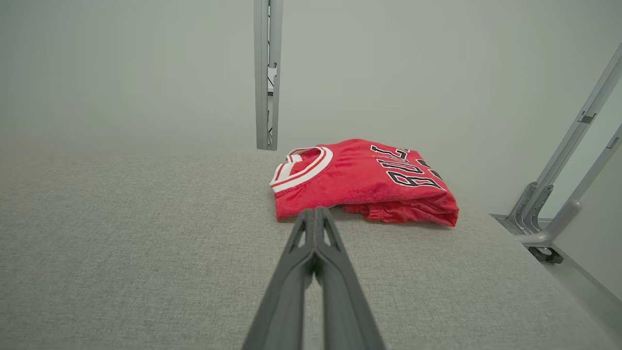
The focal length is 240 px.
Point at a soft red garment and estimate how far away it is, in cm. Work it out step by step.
Position in the image: (372, 176)
Edge pixels: (273, 177), (444, 184)
Apparent size = sqrt((444 - 273)**2 + (184 - 177)**2) = 171 px
Actual size ~ 22.2 cm
Distance from the camera = focal length * actual size / apparent size = 240 * 22.2 / 171 = 31.2 cm
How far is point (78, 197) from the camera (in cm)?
27.7
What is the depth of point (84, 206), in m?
0.27
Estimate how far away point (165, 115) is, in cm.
73.7
